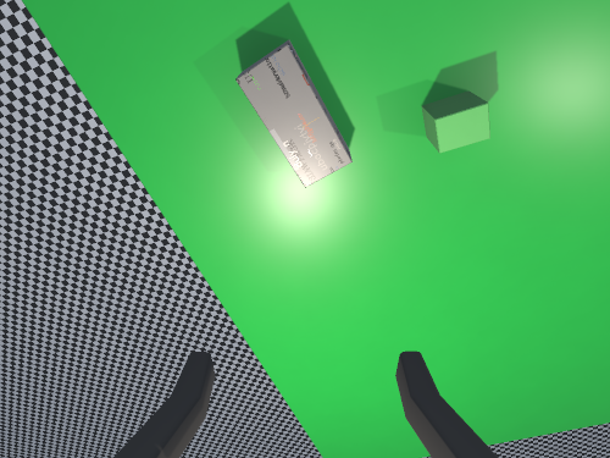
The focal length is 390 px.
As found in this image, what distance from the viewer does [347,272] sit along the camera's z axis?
0.469m

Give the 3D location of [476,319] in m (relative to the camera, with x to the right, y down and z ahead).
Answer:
(0.226, 0.120, 0.506)

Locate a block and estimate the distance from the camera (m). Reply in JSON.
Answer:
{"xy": [456, 121], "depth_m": 0.329}

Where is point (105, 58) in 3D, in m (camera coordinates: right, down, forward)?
(-0.176, -0.150, 0.353)

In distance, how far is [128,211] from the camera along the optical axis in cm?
143.0

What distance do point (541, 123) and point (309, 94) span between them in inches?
8.97

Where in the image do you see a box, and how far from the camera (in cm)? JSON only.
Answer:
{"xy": [294, 114], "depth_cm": 33.9}

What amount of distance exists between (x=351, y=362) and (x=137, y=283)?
129.8 centimetres

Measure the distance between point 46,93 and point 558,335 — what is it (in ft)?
4.765

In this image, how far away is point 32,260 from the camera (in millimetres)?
1545

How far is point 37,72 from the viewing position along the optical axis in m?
1.195

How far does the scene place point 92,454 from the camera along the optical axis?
226.6 cm

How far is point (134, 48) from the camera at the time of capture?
1.144ft

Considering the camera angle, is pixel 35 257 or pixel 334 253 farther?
pixel 35 257

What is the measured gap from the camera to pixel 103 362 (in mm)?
1845

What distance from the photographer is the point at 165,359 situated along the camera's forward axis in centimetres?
183.2

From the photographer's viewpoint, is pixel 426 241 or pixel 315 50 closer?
pixel 315 50

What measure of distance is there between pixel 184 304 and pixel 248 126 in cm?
141.9
